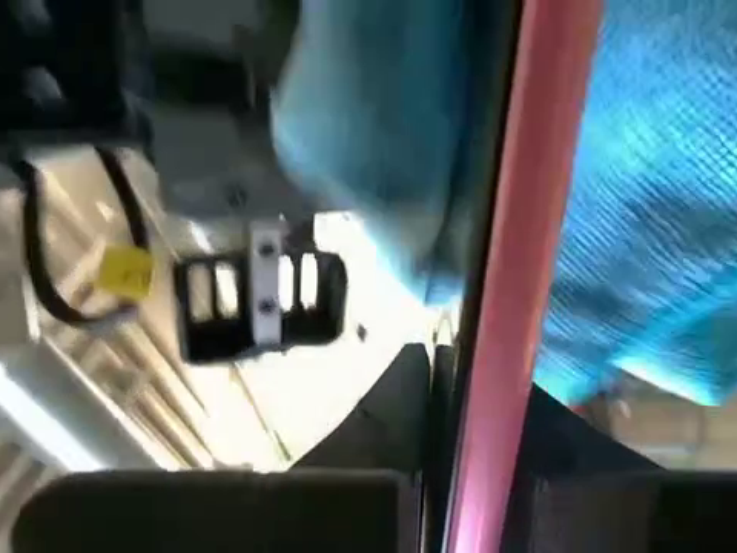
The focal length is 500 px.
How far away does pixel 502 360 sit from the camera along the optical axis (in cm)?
6.1

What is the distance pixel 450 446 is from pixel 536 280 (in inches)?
0.99

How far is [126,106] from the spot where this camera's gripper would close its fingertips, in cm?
10.7

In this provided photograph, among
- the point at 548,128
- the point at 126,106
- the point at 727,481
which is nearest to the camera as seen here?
the point at 727,481

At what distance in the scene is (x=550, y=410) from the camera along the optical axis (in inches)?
2.79

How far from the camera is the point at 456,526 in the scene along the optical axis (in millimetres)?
68

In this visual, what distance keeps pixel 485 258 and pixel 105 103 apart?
0.118 metres

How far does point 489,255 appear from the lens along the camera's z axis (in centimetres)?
6.0

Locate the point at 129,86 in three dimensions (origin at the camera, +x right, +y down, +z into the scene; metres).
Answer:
(-0.061, -0.049, 0.133)

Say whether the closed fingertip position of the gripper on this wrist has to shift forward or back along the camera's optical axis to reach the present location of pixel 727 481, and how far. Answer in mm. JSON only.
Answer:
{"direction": "back", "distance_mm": 76}

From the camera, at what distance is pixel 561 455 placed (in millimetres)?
59

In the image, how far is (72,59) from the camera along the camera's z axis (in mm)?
128

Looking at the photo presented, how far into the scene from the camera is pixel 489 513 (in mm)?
66

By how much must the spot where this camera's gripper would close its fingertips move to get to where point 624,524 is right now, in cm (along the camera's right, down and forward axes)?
(0.2, 0.0, -7.1)

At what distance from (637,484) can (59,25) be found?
151mm

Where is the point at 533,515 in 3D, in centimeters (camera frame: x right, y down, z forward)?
(2.0, 2.9, 5.9)

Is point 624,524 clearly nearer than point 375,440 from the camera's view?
Yes

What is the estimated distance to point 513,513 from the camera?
0.065 meters

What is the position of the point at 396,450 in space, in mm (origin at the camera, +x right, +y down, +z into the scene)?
(4, 22, 63)

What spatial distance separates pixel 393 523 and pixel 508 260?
34 millimetres

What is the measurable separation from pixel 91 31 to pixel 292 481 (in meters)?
0.133

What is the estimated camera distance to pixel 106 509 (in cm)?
3.8

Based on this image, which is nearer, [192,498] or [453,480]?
[192,498]

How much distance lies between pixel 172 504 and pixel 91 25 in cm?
13.0

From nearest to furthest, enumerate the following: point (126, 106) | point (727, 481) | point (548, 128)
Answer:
1. point (727, 481)
2. point (548, 128)
3. point (126, 106)
